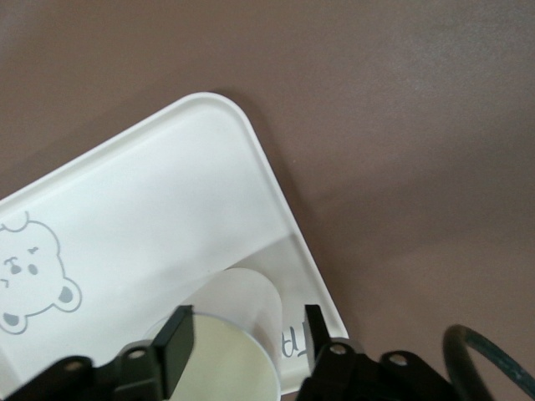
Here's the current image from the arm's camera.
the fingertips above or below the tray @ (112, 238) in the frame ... Below.
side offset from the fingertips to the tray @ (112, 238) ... 108 millimeters to the left.
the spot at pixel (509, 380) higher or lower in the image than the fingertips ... Lower.
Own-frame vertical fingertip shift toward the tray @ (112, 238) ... Up.
